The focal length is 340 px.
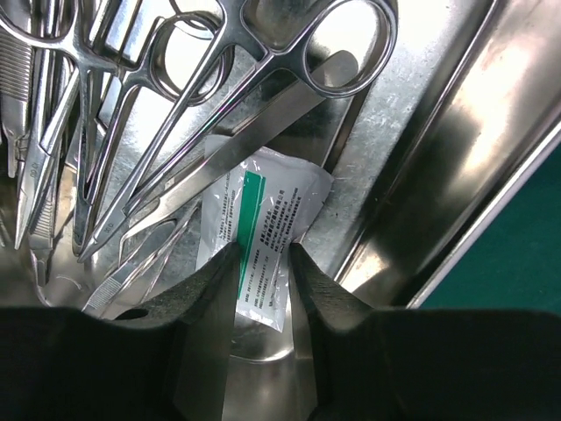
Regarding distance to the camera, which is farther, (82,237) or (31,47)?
(82,237)

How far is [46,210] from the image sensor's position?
0.475 feet

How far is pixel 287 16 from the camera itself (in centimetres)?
10.1

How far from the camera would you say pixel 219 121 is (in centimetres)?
11.9

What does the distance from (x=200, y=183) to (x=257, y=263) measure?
0.044 metres

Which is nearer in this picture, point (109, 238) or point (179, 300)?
point (179, 300)

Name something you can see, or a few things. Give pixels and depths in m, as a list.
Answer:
- small white packet (263, 219): 0.136 m

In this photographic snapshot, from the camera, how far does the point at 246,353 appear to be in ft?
0.654

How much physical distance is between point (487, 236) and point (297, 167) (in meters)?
0.089

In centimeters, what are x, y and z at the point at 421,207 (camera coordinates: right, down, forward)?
(5.6, 0.0, 13.2)

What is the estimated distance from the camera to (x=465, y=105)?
112mm

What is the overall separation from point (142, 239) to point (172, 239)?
1.4 centimetres

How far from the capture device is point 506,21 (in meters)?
0.099

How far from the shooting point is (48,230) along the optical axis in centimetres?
15.1

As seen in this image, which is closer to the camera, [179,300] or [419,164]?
[179,300]

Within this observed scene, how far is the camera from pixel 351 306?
0.265 feet

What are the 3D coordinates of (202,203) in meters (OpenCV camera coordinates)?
(-0.031, -0.002, 0.139)

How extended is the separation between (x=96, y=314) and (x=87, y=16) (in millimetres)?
147
